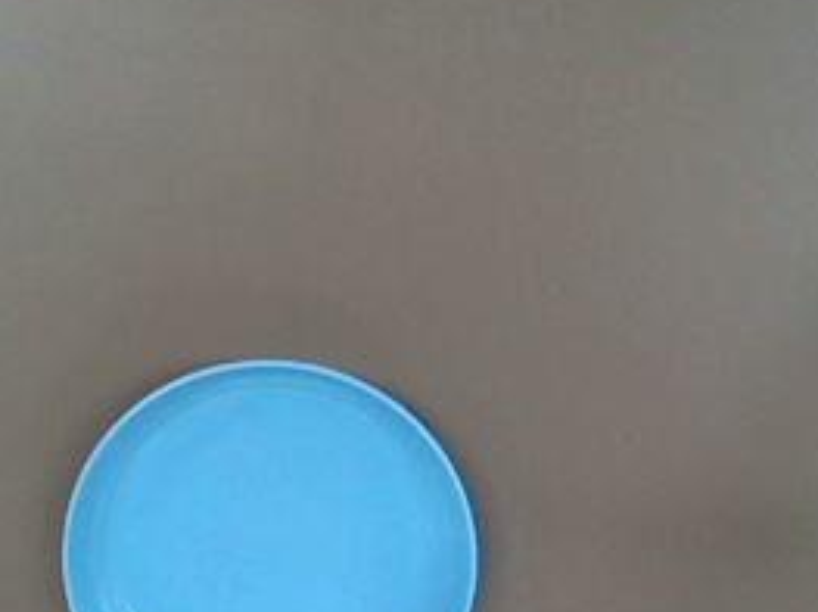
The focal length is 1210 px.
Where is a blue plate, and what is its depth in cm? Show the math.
Location: (272, 523)
Endpoints: (63, 557), (477, 557)
Apparent size = 477 − 63 = 414 px
Physical size ≈ 20.3 cm
Depth = focal length × physical size ÷ apparent size = 1210 × 20.3 ÷ 414 = 59.3 cm
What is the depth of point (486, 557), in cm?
60.5
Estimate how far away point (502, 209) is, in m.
0.573
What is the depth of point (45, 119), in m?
0.565
